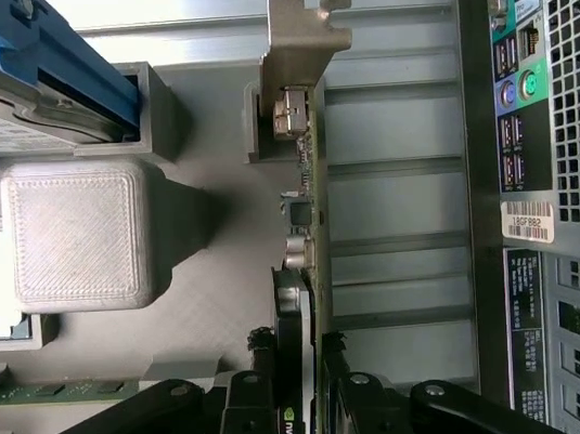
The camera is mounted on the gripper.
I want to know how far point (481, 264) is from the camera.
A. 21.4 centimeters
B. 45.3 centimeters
A
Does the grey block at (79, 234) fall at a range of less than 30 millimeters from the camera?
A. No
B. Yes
A
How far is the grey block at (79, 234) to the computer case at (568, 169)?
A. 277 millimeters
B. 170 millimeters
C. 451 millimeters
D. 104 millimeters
B
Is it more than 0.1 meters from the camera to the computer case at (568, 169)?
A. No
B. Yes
B
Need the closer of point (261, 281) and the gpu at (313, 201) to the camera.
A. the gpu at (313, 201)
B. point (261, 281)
A
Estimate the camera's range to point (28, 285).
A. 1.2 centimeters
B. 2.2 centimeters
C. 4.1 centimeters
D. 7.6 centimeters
D
